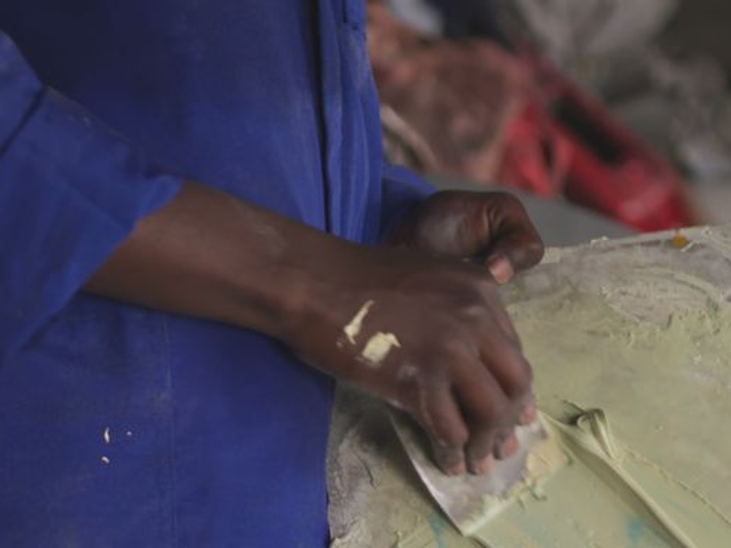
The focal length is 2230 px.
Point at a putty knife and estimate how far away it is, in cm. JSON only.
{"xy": [467, 487], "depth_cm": 145.5}
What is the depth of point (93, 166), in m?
1.290
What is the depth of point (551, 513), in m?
1.474
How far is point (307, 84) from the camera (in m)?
1.462
